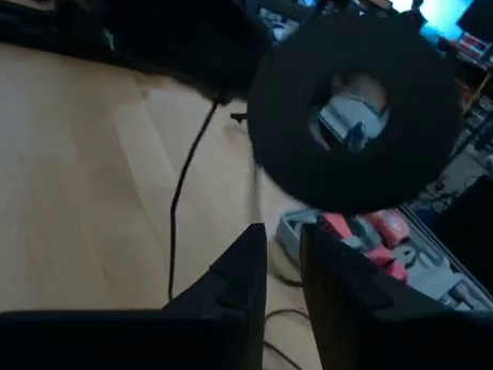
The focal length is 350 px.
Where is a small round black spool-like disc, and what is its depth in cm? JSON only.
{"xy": [347, 182], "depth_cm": 10.9}
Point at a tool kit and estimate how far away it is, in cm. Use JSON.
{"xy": [392, 239], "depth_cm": 38.6}
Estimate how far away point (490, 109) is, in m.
2.203
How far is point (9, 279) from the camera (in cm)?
20.4
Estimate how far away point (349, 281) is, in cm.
6.8
